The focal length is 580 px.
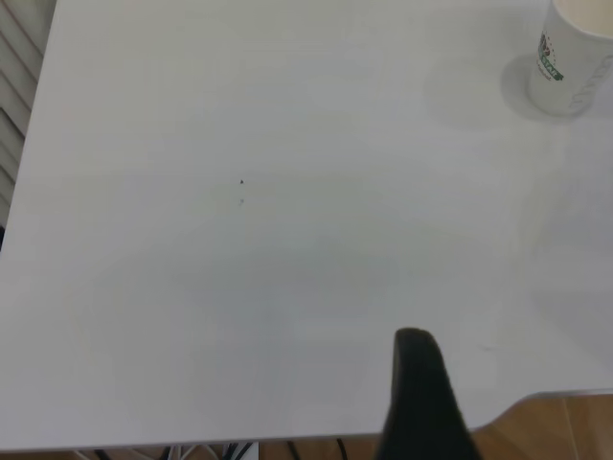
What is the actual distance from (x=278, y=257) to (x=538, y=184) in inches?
9.78

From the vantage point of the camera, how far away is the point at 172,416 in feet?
1.507

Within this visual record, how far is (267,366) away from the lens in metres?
0.474

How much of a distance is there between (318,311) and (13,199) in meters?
0.302

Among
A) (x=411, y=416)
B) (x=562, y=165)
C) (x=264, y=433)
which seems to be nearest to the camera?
(x=411, y=416)

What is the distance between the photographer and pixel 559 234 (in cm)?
52.0

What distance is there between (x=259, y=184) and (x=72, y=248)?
6.91 inches

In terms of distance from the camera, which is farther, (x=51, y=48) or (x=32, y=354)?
(x=51, y=48)

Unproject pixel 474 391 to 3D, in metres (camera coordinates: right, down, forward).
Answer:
(0.126, 0.121, 0.462)

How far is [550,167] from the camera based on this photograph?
1.805 ft

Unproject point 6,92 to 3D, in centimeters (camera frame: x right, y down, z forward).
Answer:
(-33.3, -15.7, 64.4)

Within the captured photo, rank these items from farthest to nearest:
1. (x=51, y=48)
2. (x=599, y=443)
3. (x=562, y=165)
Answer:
(x=599, y=443)
(x=51, y=48)
(x=562, y=165)

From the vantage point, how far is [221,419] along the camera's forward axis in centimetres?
45.7

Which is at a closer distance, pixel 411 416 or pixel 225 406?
pixel 411 416

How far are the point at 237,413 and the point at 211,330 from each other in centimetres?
7.2

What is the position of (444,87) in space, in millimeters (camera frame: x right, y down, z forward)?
(133, -151, 594)

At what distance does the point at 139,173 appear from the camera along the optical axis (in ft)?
1.830

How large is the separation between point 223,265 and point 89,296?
0.116 m

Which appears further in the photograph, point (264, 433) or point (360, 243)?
point (360, 243)

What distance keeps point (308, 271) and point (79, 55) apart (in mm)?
348

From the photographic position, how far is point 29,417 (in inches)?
18.20

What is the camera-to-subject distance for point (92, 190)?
55.2 cm

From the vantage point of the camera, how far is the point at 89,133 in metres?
0.579
